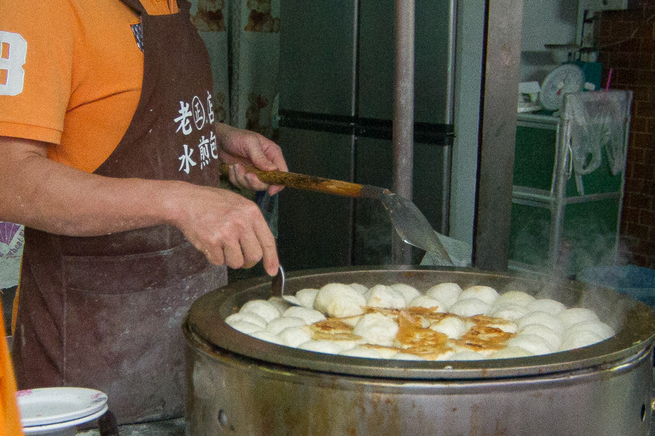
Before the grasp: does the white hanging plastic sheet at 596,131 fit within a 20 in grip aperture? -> Yes.
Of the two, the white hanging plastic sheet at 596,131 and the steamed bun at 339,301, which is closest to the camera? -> steamed bun
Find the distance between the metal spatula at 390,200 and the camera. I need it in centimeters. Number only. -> 165.1
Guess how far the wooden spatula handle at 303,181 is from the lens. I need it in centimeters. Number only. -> 170.3
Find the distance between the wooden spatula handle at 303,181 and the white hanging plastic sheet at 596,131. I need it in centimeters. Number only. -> 249.2
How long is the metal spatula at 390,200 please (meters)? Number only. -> 0.402
